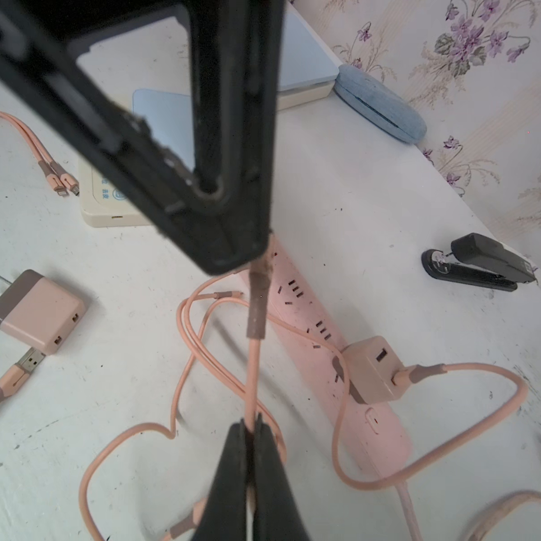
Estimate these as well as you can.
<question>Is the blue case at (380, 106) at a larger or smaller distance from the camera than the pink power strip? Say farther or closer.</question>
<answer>farther</answer>
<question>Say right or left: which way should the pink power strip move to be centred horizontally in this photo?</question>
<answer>left</answer>
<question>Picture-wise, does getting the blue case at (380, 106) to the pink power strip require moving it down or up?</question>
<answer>down</answer>
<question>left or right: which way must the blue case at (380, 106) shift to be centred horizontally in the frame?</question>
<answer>left</answer>
